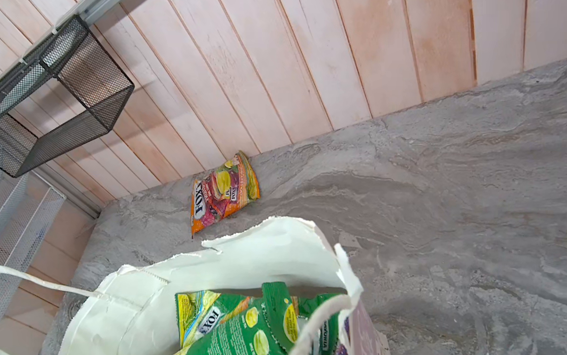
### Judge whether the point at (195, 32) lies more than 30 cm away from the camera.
yes

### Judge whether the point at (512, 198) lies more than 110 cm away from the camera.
no

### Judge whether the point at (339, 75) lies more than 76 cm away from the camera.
no

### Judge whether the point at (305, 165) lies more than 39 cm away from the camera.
yes

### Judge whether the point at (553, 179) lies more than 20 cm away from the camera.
yes

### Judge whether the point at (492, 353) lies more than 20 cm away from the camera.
yes

